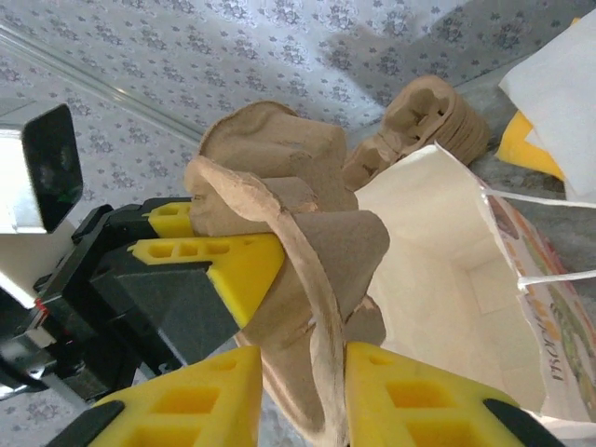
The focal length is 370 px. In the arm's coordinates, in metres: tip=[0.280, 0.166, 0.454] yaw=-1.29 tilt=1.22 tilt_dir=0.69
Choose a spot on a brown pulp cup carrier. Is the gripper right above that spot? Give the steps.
Brown pulp cup carrier: at (315, 291)
Spot straight below the gripper: (549, 410)
Gap right in the image ≈ 0.006 m, ignoring height (the point only appears left of the landing spot because of the viewpoint)
Gap up in the image ≈ 0.017 m
Image right, in the arm's axes = (cos(yaw), sin(yaw)) = (cos(-1.29), sin(-1.29)) = (0.277, -0.961)
Image up, in the arm's axes = (-sin(yaw), cos(yaw)) = (0.961, 0.277)
Move = gap right · image right + gap up · image up = 0.006 · (0.277, -0.961) + 0.017 · (0.961, 0.277) = (0.018, -0.001) m
Goal = tip + move = (0.280, 0.166) + (0.018, -0.001) = (0.298, 0.165) m
Length of the move = √(0.018² + (-0.001)²) = 0.018 m
Lined up (within 0.02 m)? 0.018 < 0.02, so yes
